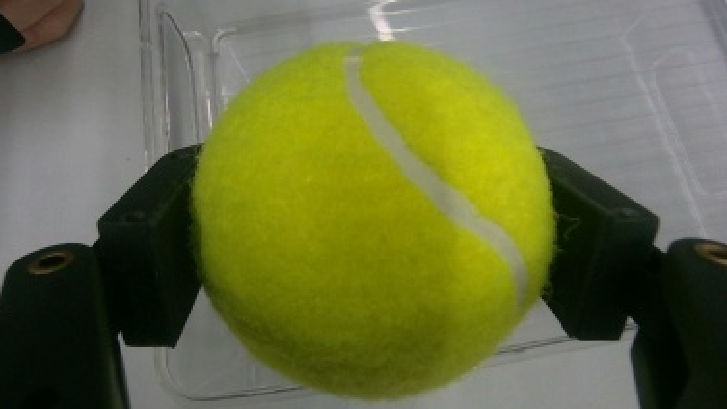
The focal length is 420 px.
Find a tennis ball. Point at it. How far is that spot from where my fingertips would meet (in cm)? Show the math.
Where the fingertips would meet: at (360, 203), depth ≈ 11.2 cm
Tennis ball: at (371, 209), depth ≈ 6.4 cm
Ahead = object depth - fingertip depth = 6.4 - 11.2 = -4.8 cm
Right of the fingertips ≈ -0.2 cm
Down from the fingertips ≈ -0.2 cm
Straight-line distance = sqrt(ahead^2 + right^2 + down^2) = sqrt((-4.8)^2 + (-0.2)^2 + (-0.2)^2) = 4.8 cm
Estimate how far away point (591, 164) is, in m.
0.188
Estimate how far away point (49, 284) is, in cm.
6.4
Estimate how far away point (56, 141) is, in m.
0.200
